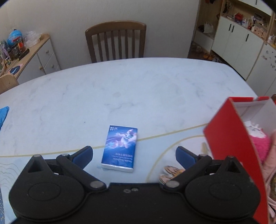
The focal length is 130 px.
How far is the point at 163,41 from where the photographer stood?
0.976 metres

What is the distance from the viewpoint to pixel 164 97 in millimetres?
303

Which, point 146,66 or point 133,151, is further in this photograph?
point 146,66

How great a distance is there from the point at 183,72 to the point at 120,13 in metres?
0.745

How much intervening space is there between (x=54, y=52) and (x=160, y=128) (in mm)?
1024

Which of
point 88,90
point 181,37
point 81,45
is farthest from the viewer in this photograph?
point 181,37

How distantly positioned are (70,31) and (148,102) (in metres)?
0.895

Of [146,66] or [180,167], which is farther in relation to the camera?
[146,66]

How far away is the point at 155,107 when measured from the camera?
284mm

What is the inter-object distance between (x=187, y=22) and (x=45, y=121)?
4.068ft

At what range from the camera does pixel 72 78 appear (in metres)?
0.344

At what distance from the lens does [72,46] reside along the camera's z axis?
2.671 ft

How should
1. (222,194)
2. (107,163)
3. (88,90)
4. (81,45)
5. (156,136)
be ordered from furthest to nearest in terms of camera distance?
(81,45) > (88,90) > (156,136) > (107,163) > (222,194)

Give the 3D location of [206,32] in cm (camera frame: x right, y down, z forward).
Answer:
(144.6, -174.1, 190.7)

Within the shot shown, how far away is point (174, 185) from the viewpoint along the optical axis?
58mm

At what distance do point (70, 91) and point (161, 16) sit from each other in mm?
948

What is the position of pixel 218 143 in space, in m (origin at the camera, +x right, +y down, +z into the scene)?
(0.150, 0.046, 0.194)

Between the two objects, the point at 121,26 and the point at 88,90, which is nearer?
the point at 88,90

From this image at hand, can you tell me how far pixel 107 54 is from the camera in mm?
904

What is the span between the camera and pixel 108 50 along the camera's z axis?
89.7 centimetres

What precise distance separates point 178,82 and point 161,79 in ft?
0.156

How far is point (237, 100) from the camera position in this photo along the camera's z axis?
166 mm

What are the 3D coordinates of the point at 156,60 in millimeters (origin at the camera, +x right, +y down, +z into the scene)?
(70, -195, 406)
